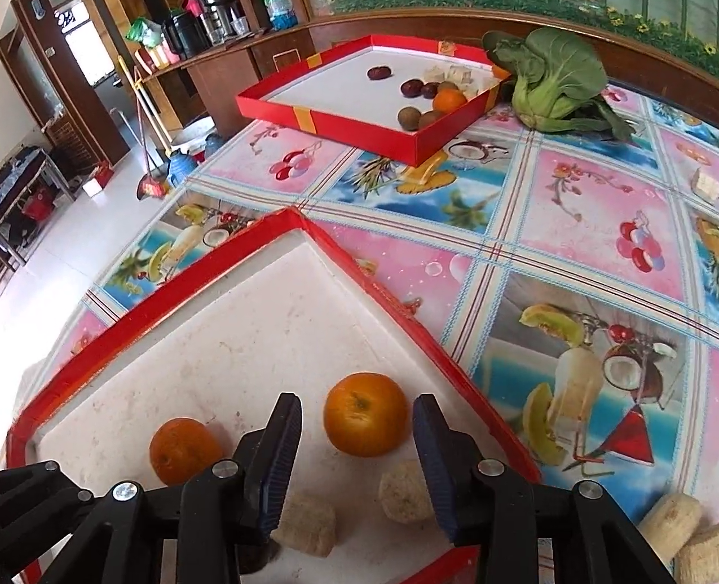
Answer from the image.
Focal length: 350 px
Point to the patterned tablecloth, then give the depth in inches.
(x=599, y=219), 7.7 in

Where in the image can you see any tray?
(x=210, y=287)

What's the depth of the leafy green vegetable in this frame? Report lengths in inches. Reply in plain English.
That's 8.8 in.

